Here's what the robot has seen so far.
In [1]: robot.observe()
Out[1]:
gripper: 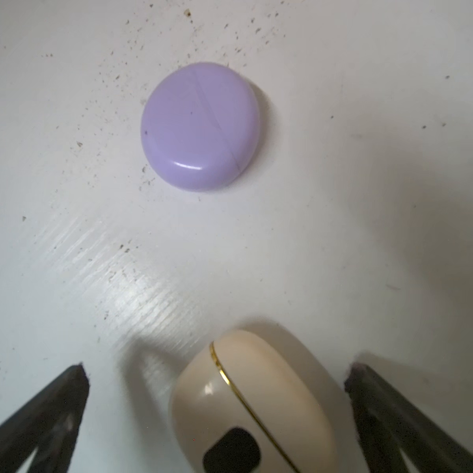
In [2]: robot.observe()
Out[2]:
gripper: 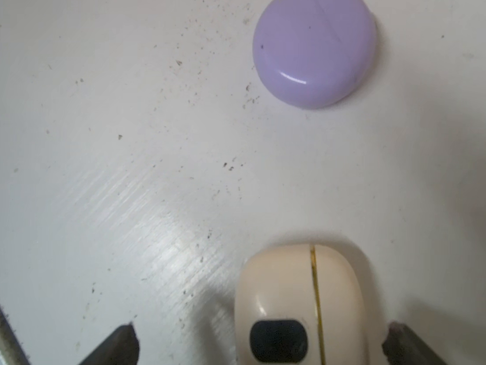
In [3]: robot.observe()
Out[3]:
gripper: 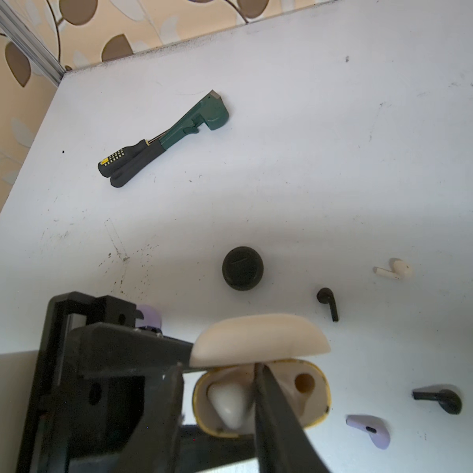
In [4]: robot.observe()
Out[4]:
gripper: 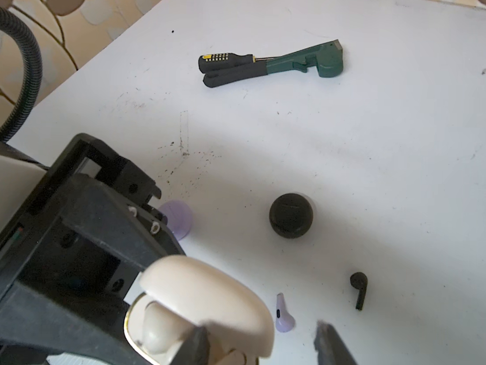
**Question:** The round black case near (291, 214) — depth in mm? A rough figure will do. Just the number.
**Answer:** 329

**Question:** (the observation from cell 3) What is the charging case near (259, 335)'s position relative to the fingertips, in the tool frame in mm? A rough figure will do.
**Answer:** right by 17, then up by 11, then forward by 8

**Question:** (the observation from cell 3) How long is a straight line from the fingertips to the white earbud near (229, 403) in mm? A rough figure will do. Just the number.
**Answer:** 10

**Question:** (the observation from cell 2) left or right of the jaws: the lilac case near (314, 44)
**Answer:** right

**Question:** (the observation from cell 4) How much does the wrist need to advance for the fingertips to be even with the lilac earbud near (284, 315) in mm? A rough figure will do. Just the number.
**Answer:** 134

